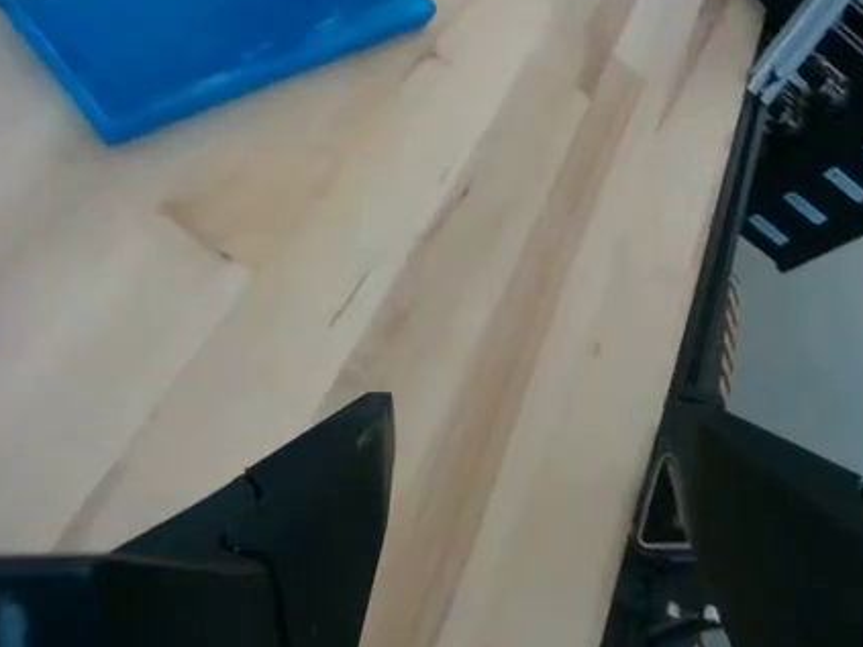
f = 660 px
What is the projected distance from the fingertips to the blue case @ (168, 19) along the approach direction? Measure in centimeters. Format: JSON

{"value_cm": 21.3}

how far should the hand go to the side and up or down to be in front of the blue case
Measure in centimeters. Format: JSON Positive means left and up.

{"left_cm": 14.4, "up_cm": 7.6}

